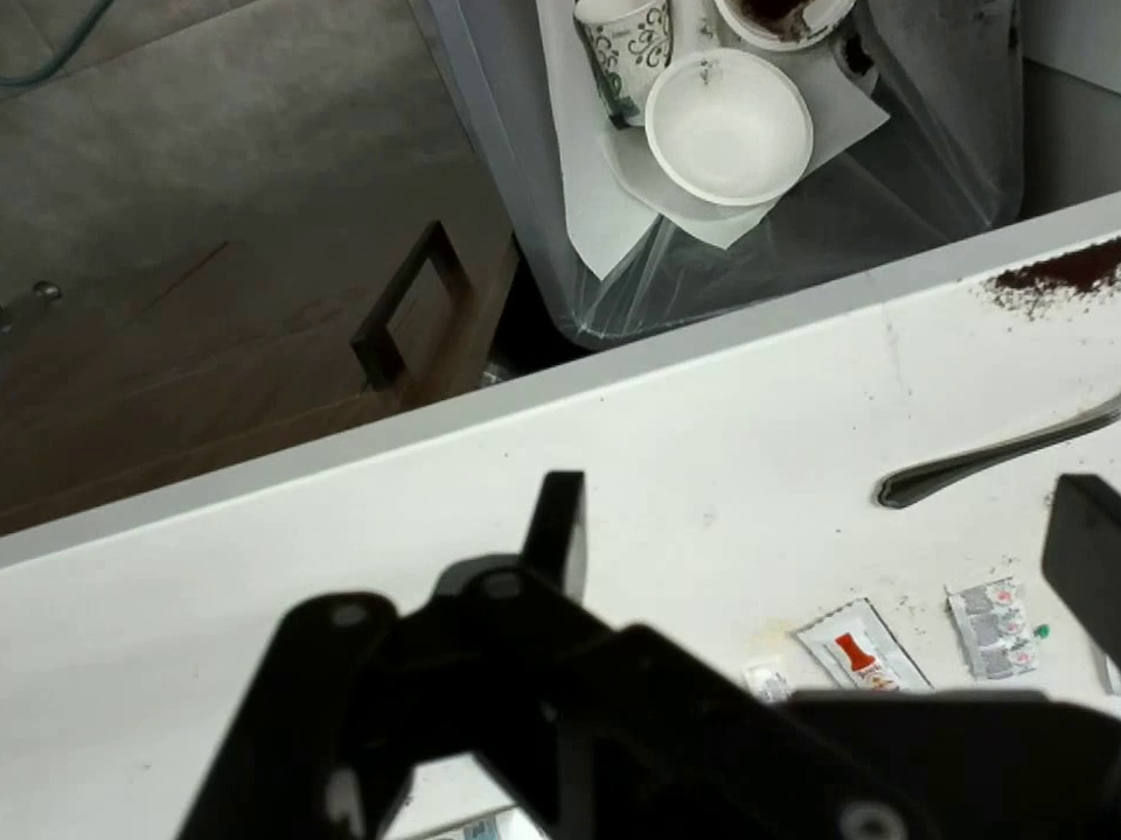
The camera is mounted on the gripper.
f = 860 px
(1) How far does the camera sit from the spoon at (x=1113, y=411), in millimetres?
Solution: The spoon at (x=1113, y=411) sits about 393 millimetres away.
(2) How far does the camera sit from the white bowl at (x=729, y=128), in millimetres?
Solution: The white bowl at (x=729, y=128) sits about 805 millimetres away.
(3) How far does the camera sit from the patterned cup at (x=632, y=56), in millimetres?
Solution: The patterned cup at (x=632, y=56) sits about 782 millimetres away.
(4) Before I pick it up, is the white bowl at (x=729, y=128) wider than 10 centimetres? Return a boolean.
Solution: true
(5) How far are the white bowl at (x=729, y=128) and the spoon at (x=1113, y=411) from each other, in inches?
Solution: Approximately 20.2 inches.
